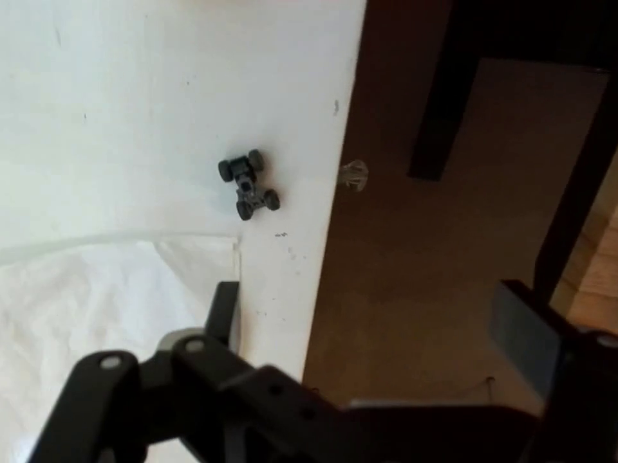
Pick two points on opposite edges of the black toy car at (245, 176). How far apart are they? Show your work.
True span ≈ 3.2 cm
Edge pixels: (238, 158), (258, 208)
Span in the image = √((258 − 238)² + (208 − 158)²) = 54 px
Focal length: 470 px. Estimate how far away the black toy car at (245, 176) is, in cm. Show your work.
Distance = focal length × true span / span in the image = 470 × 3.2 / 54 = 27.9 cm
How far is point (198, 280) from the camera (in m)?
0.30
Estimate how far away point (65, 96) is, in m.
0.27
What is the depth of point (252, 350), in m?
0.33
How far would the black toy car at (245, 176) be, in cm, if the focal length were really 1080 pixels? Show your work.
Distance = focal length × true span / span in the image = 1080 × 3.2 / 54 = 64.0 cm
